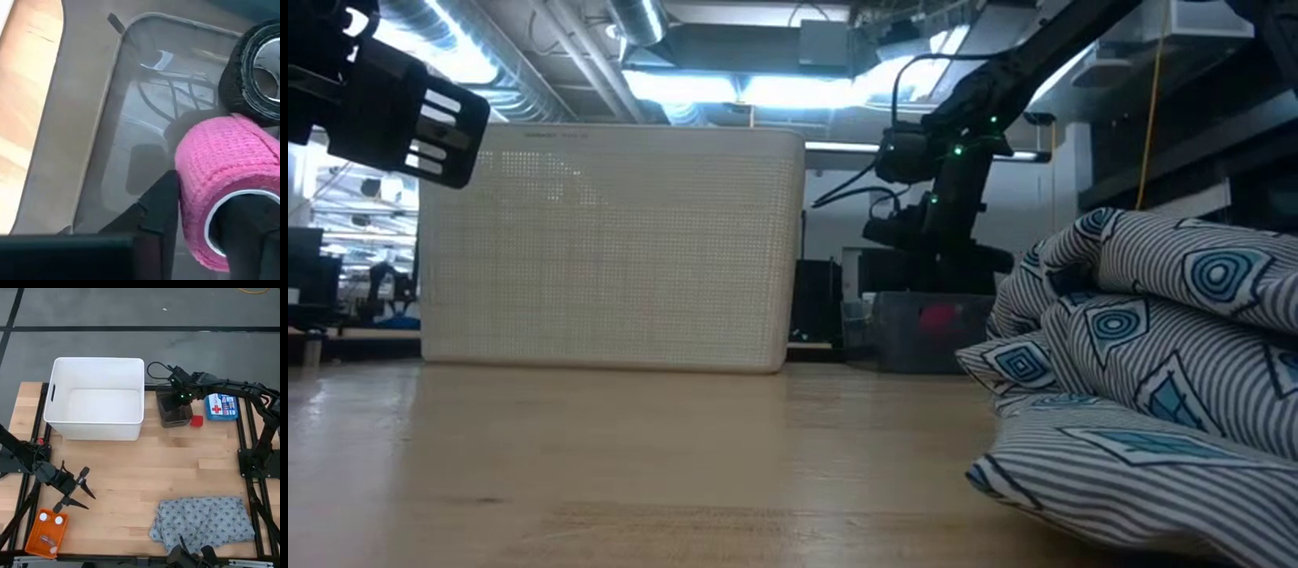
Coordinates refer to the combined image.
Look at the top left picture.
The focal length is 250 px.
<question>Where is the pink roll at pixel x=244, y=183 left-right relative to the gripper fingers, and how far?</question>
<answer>Right by 1.2 cm.</answer>
